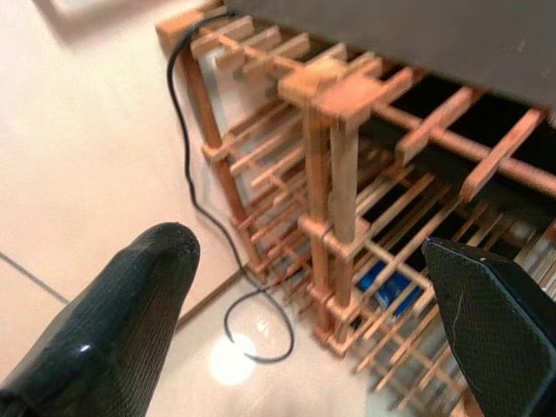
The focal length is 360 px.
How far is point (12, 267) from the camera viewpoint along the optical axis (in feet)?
1.401

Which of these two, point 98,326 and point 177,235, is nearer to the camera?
point 98,326

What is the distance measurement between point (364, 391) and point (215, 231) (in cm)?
44.3

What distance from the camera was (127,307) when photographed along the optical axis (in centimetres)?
6.2

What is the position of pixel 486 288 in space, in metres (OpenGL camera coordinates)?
(0.042, -0.016, -0.073)

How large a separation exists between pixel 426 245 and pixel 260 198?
512 millimetres

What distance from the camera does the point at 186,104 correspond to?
45.3 cm

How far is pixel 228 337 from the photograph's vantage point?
31.87 inches

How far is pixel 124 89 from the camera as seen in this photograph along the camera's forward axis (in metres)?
0.400

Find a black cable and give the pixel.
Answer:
[192, 191]

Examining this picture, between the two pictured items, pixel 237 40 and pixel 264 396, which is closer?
pixel 237 40

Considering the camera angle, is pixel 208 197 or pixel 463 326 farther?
pixel 208 197

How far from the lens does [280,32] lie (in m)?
0.356

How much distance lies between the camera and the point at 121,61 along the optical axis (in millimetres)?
381

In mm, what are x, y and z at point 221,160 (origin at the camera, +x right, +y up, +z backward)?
(-92, 78, -526)

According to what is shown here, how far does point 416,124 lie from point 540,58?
74mm

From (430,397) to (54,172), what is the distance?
72.2cm

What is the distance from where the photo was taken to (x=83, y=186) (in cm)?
43.1
